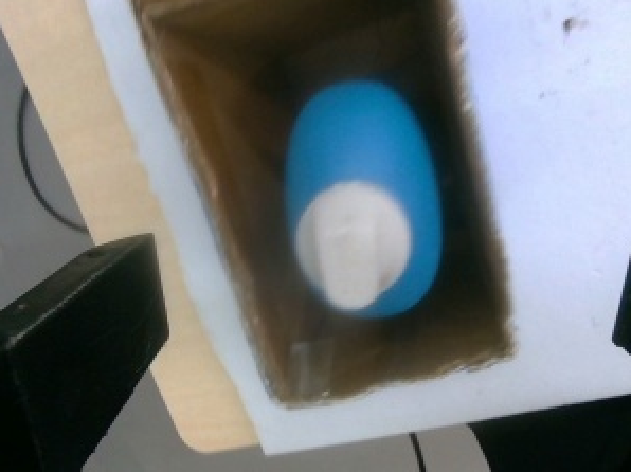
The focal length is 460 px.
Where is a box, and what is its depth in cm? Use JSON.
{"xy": [229, 81], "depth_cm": 20.9}
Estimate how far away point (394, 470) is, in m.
1.23
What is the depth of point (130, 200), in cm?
37.4
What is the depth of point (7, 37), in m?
0.36
